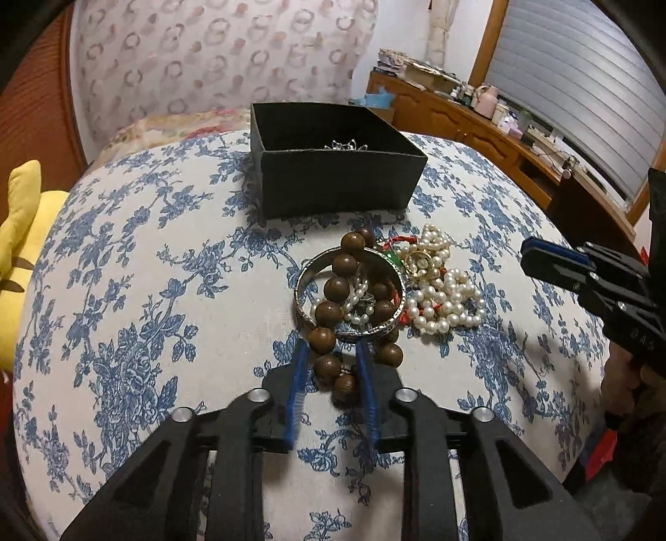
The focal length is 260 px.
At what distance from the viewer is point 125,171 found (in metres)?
0.205

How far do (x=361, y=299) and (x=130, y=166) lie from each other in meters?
0.306

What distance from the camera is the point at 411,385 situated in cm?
12.9

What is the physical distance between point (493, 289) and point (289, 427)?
0.192 meters

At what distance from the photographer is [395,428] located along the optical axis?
0.219ft

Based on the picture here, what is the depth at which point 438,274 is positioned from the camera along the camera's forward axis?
0.550ft

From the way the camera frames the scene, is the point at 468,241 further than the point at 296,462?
Yes

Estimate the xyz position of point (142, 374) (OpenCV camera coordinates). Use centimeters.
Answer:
(-10.3, 4.9, 10.4)

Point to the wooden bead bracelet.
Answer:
[335, 287]

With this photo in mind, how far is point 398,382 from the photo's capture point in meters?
0.088

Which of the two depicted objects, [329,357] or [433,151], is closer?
[329,357]

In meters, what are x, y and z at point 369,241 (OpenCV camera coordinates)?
(0.023, -0.027, 0.160)

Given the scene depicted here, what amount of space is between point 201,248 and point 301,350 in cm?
10.7

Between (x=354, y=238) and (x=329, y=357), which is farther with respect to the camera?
(x=354, y=238)

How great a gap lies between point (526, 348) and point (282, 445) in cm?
19.1

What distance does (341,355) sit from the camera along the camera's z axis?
0.440 feet

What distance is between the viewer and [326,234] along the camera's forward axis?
0.186 meters

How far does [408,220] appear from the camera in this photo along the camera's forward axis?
0.704 feet
